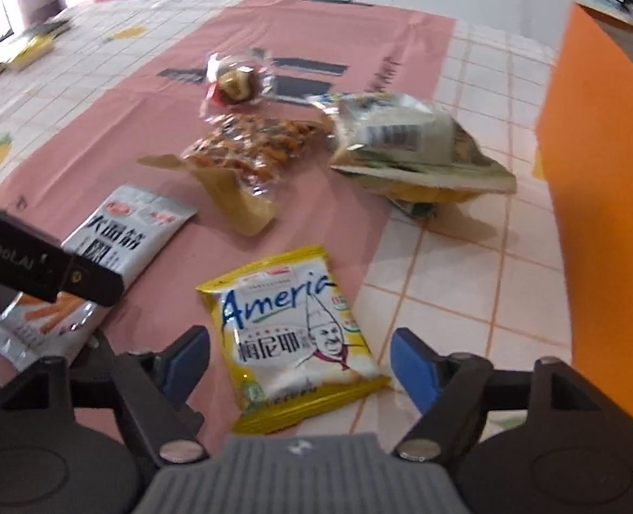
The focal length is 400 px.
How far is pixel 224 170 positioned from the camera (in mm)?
230

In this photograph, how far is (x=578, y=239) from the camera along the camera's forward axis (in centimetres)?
19.8

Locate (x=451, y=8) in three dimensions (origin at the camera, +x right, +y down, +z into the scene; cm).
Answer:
(56.7, -101.1, 137.1)

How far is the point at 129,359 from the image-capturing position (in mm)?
88

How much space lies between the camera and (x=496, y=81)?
345 millimetres

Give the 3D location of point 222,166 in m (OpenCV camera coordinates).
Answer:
(-0.057, -0.055, 0.236)

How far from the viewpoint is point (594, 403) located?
2.51 inches

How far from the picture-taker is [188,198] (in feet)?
0.806

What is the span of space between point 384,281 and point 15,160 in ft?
1.072

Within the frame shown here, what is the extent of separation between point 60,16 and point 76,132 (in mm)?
527

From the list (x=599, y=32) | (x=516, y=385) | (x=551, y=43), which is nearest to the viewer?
(x=516, y=385)

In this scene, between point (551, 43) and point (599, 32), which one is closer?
point (599, 32)

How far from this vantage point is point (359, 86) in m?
0.330

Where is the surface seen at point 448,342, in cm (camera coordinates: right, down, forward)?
(6.4, 4.2, 18.7)

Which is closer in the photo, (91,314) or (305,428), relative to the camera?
(305,428)

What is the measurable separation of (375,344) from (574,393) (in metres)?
0.120

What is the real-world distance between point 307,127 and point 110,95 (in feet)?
0.714

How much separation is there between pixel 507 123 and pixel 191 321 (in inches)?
11.27

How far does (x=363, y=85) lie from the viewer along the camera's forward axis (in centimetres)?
33.0

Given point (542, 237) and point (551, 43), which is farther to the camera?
point (551, 43)

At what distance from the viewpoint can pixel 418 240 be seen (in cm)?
22.5

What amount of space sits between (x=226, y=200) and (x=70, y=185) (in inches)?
5.37

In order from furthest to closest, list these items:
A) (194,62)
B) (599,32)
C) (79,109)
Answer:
(194,62) → (79,109) → (599,32)
